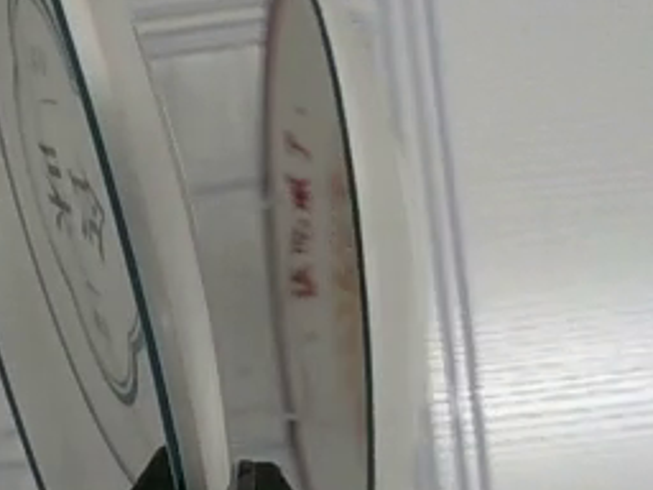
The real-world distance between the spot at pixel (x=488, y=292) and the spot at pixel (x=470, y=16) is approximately 11.9cm.
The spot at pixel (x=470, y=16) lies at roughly 44.7cm from the camera.
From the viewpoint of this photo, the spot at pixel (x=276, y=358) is 42.5cm away.
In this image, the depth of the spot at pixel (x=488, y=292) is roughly 43.1cm.
